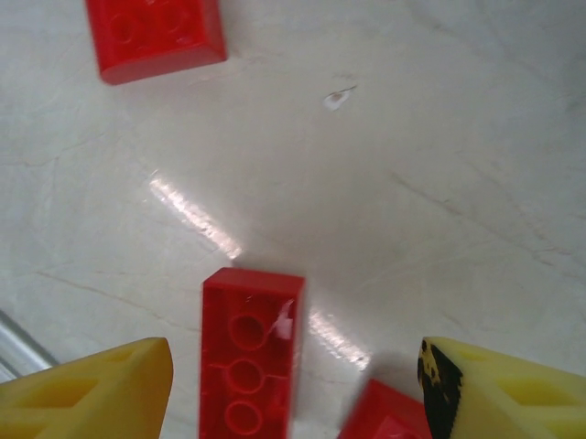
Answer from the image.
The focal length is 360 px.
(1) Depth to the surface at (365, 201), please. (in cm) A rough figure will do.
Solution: 13 centimetres
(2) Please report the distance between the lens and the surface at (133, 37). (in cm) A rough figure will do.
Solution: 11 centimetres
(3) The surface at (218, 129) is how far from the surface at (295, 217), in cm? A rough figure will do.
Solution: 4 centimetres
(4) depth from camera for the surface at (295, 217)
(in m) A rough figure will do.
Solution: 0.13 metres
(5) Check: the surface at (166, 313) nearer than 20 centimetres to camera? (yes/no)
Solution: Yes
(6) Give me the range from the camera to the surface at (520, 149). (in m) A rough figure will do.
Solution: 0.11 metres
